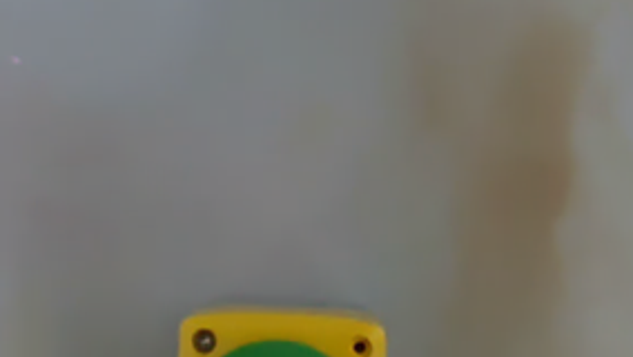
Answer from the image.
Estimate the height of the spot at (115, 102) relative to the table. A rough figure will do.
It's 0.00 m up.
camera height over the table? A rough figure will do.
It's 0.39 m up.
